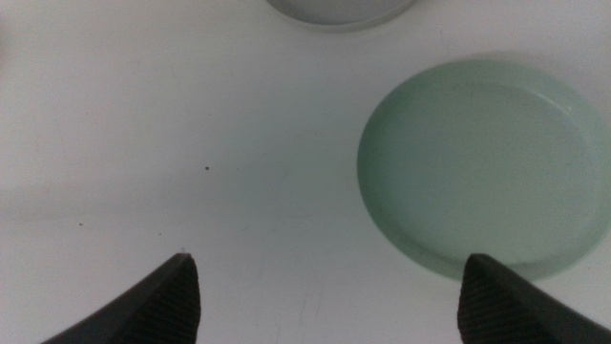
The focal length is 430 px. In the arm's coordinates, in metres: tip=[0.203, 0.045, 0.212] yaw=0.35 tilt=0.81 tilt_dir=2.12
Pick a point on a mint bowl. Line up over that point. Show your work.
Mint bowl: at (487, 163)
Spot straight below the gripper: (375, 342)
Offset right in the picture ≈ 0.095 m
Offset up in the picture ≈ 0.130 m
Picture right, in the arm's axes = (cos(yaw), sin(yaw)) = (cos(0.35), sin(0.35)) = (0.939, 0.343)
Picture up, in the arm's axes = (-sin(yaw), cos(yaw)) = (-0.343, 0.939)
Move = offset right * picture right + offset up * picture up = 0.095 * (0.939, 0.343) + 0.130 * (-0.343, 0.939) = (0.045, 0.155) m
Target = tip + move = (0.203, 0.045) + (0.045, 0.155) = (0.248, 0.200) m
Distance to move = sqrt(0.045^2 + 0.155^2) = 0.161 m
Lined up already (within 0.02 m)? 0.161 >= 0.02, so no
